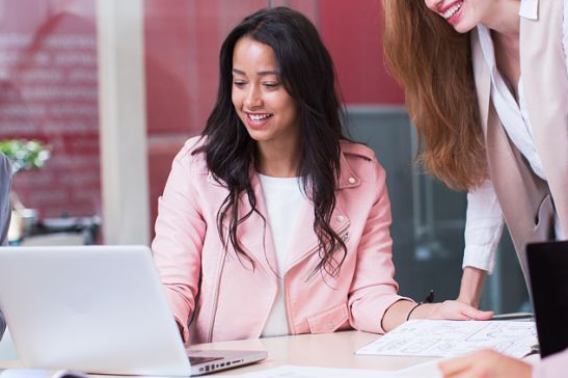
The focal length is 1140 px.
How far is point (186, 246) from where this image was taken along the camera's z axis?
111 inches

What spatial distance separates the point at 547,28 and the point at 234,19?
3253mm

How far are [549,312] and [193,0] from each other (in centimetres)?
433

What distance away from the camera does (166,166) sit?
569cm

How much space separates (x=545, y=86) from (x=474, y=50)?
33 cm

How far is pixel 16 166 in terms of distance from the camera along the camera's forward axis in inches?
209

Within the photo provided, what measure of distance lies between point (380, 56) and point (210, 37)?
3.00 feet

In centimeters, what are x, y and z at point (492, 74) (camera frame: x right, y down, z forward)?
(54, -30, 293)

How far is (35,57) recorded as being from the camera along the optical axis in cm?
547

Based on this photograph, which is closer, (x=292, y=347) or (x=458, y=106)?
(x=292, y=347)

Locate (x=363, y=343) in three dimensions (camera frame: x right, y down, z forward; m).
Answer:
(0.17, 0.33, 2.43)

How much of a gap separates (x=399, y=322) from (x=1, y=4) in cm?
338

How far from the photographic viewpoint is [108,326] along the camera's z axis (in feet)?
6.53

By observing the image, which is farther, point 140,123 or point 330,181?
point 140,123

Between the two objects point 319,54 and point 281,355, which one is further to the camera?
point 319,54

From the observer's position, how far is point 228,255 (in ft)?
9.19

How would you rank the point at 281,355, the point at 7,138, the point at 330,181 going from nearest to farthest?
the point at 281,355 → the point at 330,181 → the point at 7,138

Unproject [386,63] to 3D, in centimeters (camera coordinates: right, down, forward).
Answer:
(28, -34, 313)

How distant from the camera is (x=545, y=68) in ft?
8.93

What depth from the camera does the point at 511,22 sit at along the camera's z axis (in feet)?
9.23

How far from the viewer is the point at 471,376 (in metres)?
1.55

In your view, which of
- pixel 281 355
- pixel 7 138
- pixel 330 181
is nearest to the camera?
pixel 281 355

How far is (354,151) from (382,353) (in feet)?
2.86
